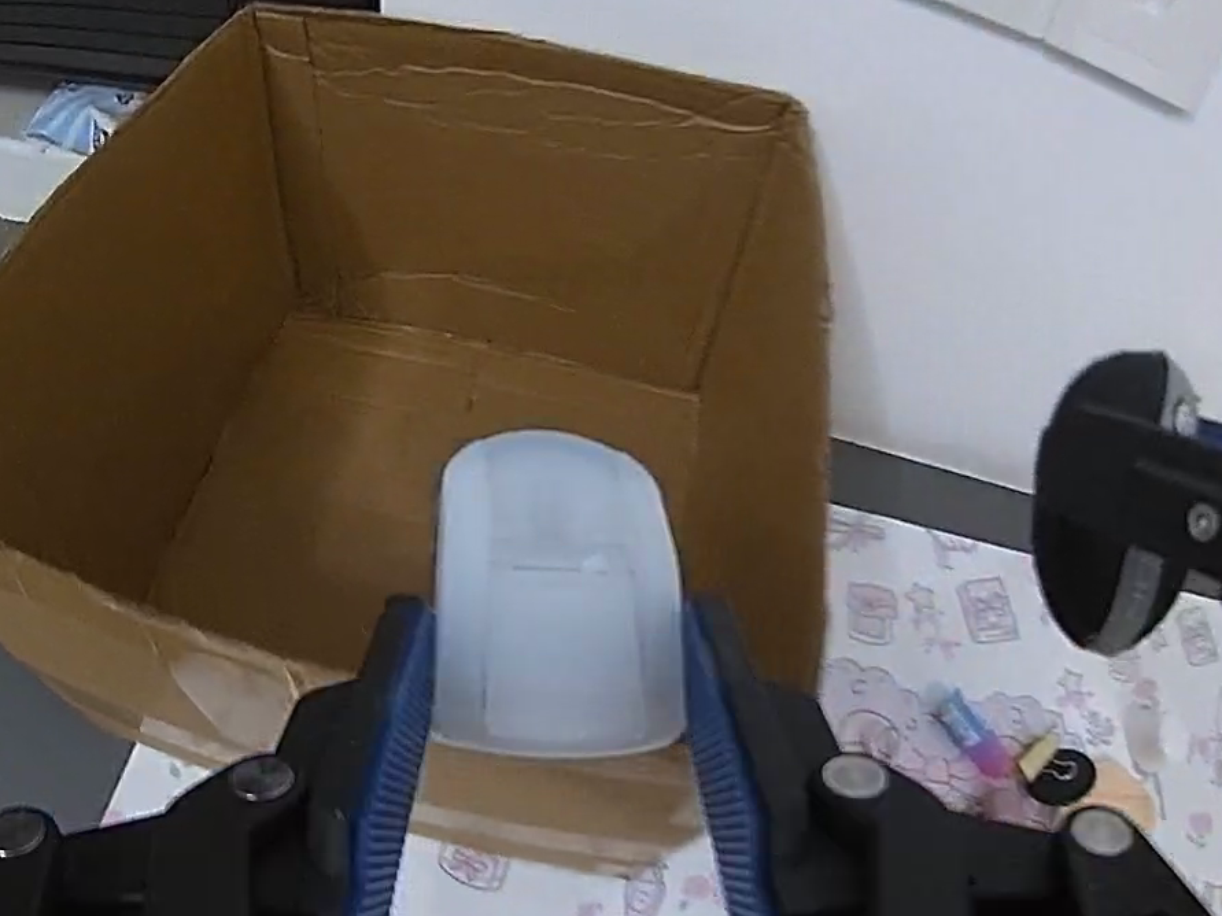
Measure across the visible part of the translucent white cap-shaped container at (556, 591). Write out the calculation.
Real size ≈ 5.2 cm
Edge pixels: (559, 431), (559, 760)
Size in pixels = 760 - 431 = 329 px
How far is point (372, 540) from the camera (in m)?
0.426
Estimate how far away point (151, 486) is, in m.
0.379
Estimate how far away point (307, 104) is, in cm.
40.9
